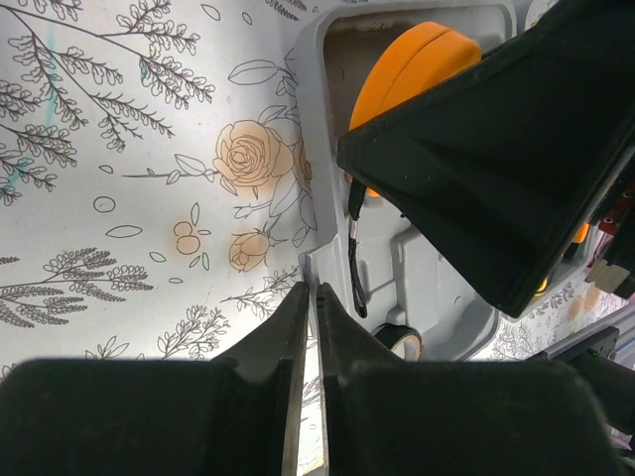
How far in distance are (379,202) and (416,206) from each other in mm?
60

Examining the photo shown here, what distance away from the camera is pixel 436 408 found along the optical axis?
31 mm

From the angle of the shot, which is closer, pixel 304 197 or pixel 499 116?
pixel 499 116

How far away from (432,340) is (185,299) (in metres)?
0.161

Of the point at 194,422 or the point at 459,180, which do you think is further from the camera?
the point at 459,180

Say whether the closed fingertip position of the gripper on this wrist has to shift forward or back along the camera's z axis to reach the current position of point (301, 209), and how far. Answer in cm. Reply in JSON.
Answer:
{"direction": "forward", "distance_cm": 2.2}

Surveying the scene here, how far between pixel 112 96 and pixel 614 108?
5.18 inches

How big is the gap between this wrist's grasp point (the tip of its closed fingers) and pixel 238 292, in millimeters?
35

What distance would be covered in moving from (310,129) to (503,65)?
81mm

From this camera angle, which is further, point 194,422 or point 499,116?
point 499,116

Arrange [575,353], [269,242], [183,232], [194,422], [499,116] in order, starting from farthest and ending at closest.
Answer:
[575,353] > [269,242] > [183,232] > [499,116] > [194,422]

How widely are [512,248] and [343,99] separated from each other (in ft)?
0.308

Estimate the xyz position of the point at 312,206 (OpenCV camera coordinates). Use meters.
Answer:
(-0.004, -0.016, 0.175)

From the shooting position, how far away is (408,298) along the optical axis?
0.203 m

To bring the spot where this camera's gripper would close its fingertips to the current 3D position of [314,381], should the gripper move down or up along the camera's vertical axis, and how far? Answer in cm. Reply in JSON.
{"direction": "down", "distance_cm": 5.5}

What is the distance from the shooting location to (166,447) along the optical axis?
0.096 ft

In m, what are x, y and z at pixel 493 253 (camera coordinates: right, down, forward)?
(0.046, 0.003, 0.101)

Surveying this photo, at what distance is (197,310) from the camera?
156mm

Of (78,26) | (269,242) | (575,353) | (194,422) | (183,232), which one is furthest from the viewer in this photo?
(575,353)

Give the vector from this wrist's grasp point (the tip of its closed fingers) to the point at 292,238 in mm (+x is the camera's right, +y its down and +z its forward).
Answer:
(-9, -21, 24)

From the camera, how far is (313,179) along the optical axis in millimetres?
161

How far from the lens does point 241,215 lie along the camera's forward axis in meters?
0.156

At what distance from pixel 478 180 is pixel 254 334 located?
0.224ft

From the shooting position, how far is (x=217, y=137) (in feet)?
0.468

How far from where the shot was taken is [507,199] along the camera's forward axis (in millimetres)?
93

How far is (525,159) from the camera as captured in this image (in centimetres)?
8.6

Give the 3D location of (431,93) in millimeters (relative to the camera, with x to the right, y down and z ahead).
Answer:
(28, -38, 97)
